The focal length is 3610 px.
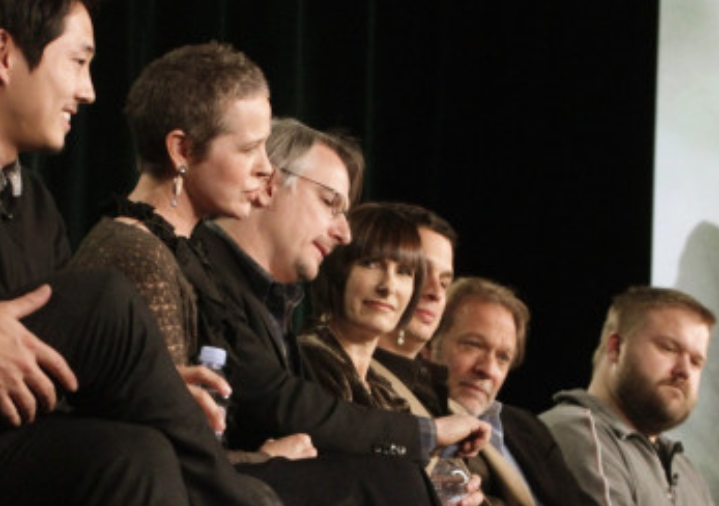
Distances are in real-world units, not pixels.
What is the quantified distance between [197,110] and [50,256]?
1.47 ft

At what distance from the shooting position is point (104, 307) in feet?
12.8

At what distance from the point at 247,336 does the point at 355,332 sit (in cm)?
97

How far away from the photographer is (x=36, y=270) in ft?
16.6

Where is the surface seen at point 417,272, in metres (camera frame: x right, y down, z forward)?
(0.11, 0.04, 6.57)

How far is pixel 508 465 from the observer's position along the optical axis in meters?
6.76

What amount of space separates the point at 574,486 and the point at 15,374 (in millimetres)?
3438

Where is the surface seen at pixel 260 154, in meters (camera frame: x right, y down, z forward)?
(-0.15, -0.15, 5.60)

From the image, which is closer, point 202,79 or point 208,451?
point 208,451

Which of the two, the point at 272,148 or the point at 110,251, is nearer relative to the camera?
the point at 110,251

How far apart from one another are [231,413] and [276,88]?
398 centimetres

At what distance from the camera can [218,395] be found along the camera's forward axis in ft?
15.7

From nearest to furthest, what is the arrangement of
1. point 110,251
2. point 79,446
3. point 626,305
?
point 79,446
point 110,251
point 626,305

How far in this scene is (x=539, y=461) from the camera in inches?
277

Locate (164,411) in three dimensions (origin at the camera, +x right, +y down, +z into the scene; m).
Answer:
(-0.21, 0.17, 3.92)

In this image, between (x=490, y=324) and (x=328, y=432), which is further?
(x=490, y=324)

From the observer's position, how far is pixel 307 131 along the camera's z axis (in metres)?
6.19

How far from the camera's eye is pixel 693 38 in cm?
996

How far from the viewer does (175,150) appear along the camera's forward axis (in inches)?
218

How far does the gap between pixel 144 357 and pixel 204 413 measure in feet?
1.77

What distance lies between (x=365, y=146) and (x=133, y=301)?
5.78m

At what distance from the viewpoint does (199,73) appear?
18.3 feet

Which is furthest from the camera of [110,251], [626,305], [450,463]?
[626,305]
